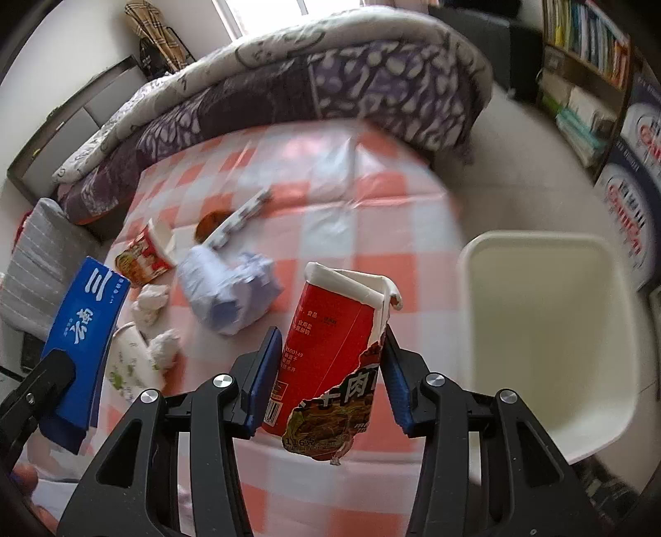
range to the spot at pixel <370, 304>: 0.101 m
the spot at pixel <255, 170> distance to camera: 0.343 m
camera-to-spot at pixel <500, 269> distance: 0.211 m
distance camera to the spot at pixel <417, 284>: 0.208 m
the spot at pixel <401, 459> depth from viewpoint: 0.146 m
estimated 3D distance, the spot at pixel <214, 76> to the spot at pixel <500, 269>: 0.676 m
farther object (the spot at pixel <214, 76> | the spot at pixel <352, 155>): the spot at pixel <214, 76>
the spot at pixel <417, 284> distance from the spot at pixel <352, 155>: 0.202 m
